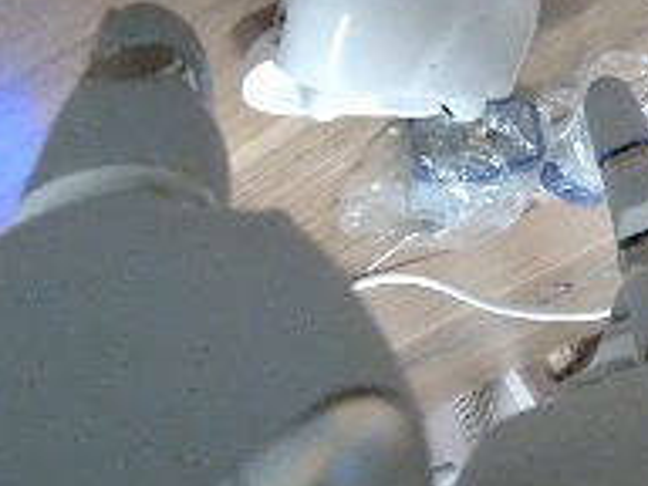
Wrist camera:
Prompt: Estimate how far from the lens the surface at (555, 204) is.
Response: The camera is 35.8 centimeters from the surface at (555, 204).

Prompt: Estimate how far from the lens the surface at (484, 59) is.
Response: The camera is 16.7 centimeters from the surface at (484, 59).

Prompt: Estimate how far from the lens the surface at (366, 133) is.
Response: The camera is 24.5 centimeters from the surface at (366, 133).

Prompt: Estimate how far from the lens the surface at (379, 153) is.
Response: The camera is 25.3 centimeters from the surface at (379, 153).

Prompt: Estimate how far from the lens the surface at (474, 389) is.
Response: The camera is 90.4 centimeters from the surface at (474, 389).

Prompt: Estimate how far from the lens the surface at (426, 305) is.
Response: The camera is 47.3 centimeters from the surface at (426, 305).

